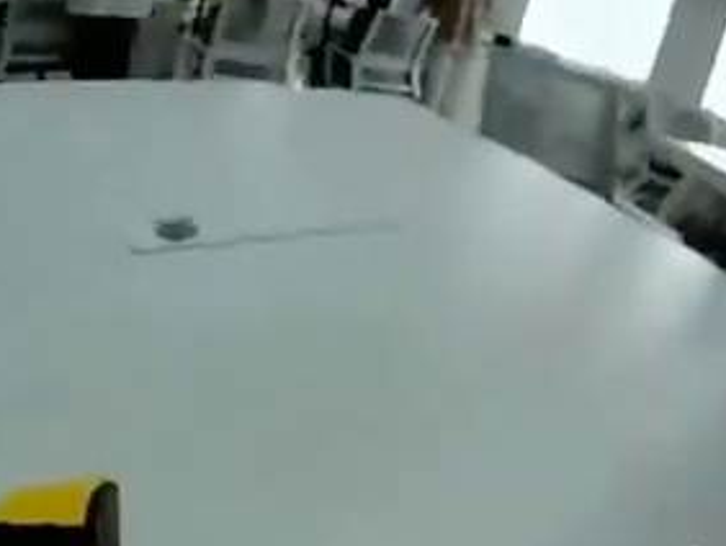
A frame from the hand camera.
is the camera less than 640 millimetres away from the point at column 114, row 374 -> yes
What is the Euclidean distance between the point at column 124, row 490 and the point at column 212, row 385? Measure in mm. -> 93 millimetres
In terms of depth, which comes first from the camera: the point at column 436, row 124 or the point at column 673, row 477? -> the point at column 673, row 477
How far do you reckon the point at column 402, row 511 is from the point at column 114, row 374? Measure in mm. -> 182 millimetres
